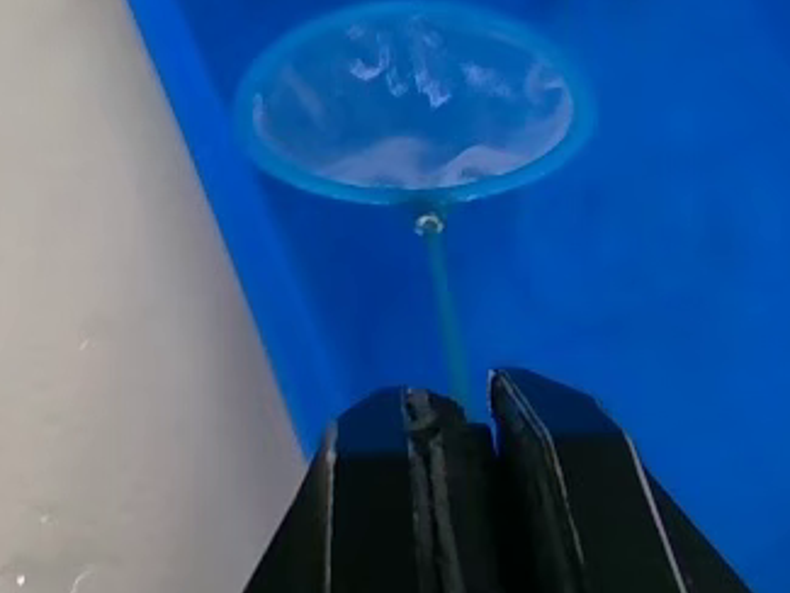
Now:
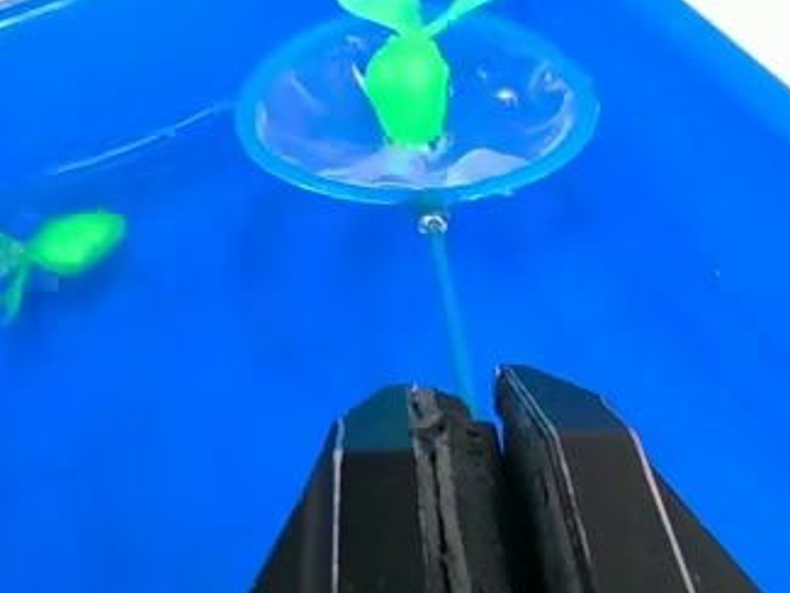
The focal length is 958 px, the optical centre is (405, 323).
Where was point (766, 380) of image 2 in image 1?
out of view
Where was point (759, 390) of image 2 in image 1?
out of view
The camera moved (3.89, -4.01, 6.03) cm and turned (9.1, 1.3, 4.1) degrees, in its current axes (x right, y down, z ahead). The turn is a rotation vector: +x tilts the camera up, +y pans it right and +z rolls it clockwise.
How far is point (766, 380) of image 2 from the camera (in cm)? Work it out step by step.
In image 1: out of view, so can't triangulate
Estimated depth ≈ 21.2 cm
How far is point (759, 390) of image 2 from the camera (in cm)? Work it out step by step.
In image 1: out of view, so can't triangulate
Estimated depth ≈ 21.2 cm
